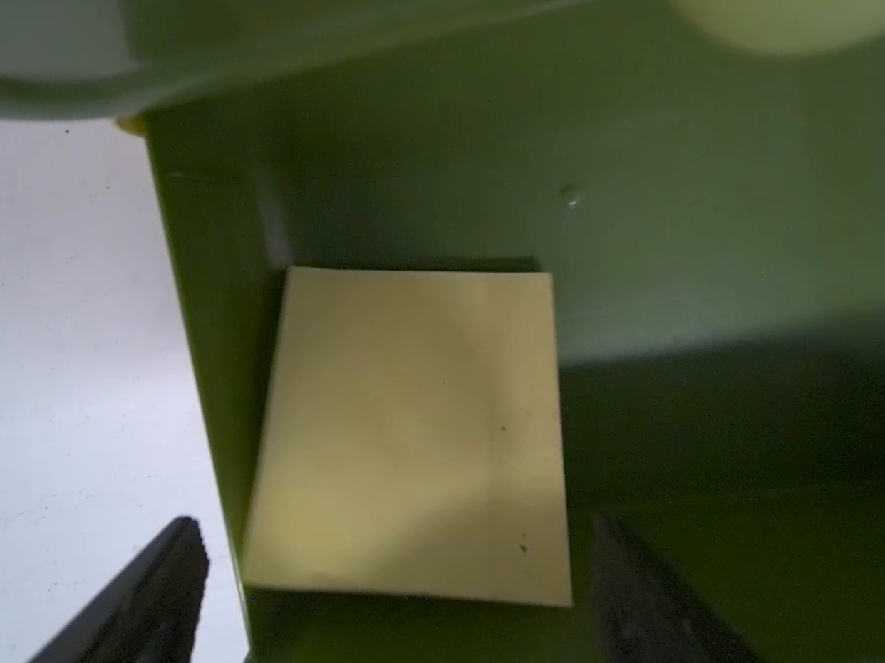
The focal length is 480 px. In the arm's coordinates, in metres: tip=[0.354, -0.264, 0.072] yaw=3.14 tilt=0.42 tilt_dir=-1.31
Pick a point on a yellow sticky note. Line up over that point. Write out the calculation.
Yellow sticky note: pixel (418, 340)
Spot straight below the gripper: (421, 480)
Error right in the picture: about -0.001 m
Error up in the picture: about 0.030 m
Picture right, in the arm's axes = (cos(yaw), sin(yaw)) = (cos(3.14), sin(3.14)) = (-1.000, 0.002)
Picture up, in the arm's axes = (-sin(yaw), cos(yaw)) = (-0.002, -1.000)
Move = error right * picture right + error up * picture up = -0.001 * (-1.000, 0.002) + 0.030 * (-0.002, -1.000) = (0.001, -0.030) m
New position = tip + move = (0.354, -0.264) + (0.001, -0.030) = (0.355, -0.294) m
Length of the move = sqrt(0.001^2 + (-0.030)^2) = 0.030 m
Already lined up (within 0.02 m)? 0.030 >= 0.02, so no
